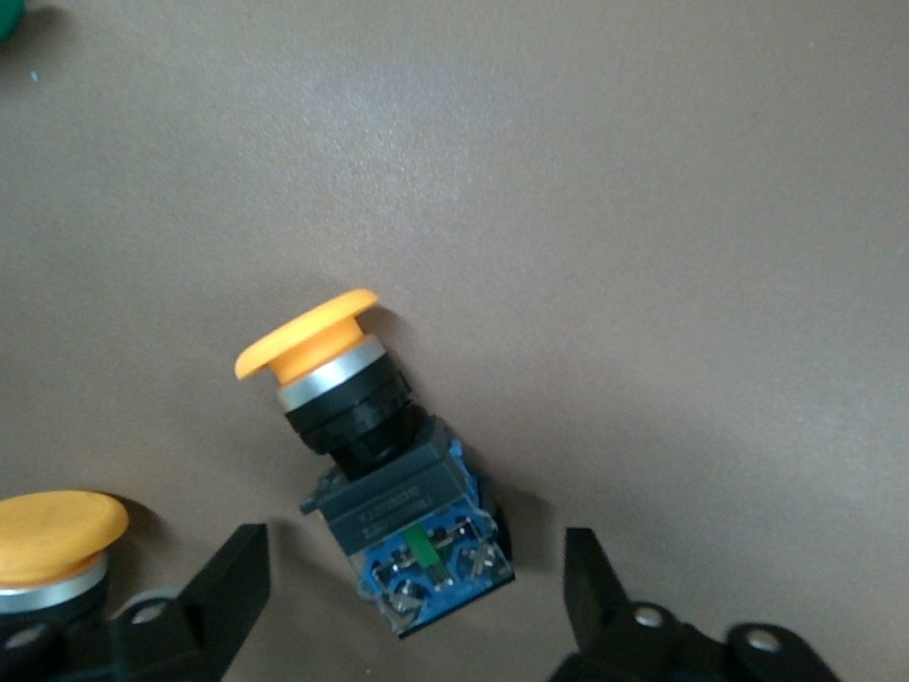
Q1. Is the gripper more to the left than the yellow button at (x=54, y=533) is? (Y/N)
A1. N

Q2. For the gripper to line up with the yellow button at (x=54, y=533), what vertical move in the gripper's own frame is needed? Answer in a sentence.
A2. Viewed through the wrist-mounted camera, the yellow button at (x=54, y=533) is displaced vertically from the gripper's boresight by 1.5 cm up.

